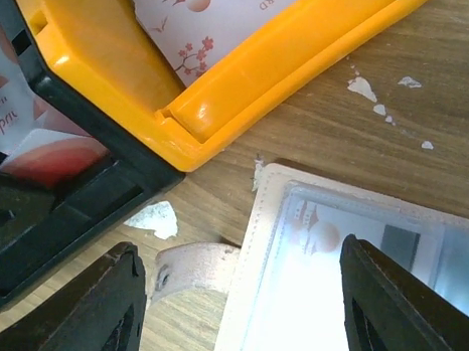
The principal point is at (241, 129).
Operator: In m, how far is the white scrap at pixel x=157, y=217 from the fingertips along x, y and z, given camera axes x right, y down, z forward? Positive values mean it lies in that axis's positive direction from the fingertips.
Robot: [-0.042, 0.011, 0.100]
